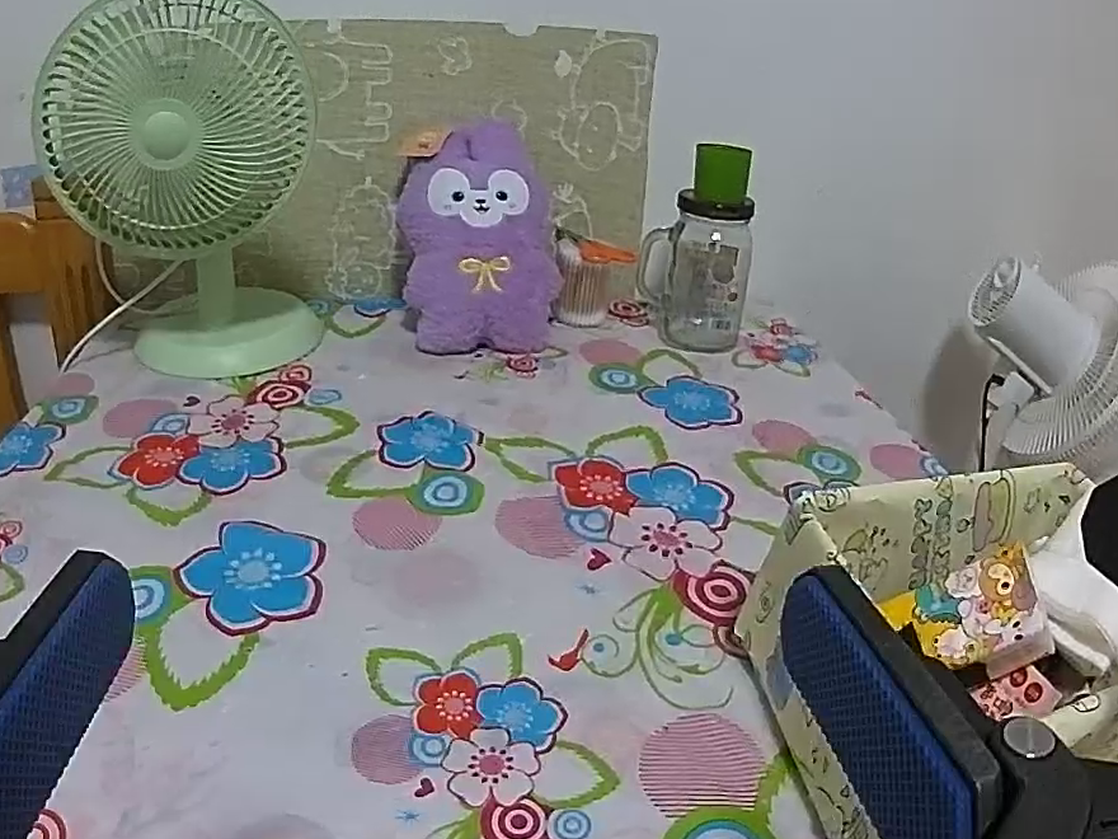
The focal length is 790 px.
Which way would a fan aimed from the green desk fan at the purple plush toy push the air, left or right as seen by the camera?
Right.
If the robot visits the purple plush toy first and then the green lid, which way does it travel between them, left or right?
Right.
Which way, rightward or leftward in the camera's view, must the green desk fan be slid to knock into the green lid?
Rightward.
